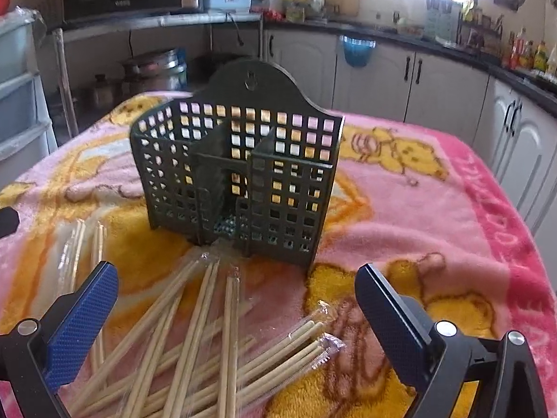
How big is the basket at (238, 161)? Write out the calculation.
Real size ≈ 17.3 cm
Opposite edges: (212, 241), (254, 59)
Apparent size = sqrt((254 - 212)^2 + (241 - 59)^2) = 187 px
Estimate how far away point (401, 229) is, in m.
0.28
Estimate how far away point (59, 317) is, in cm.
7.0
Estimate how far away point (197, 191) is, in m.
0.25
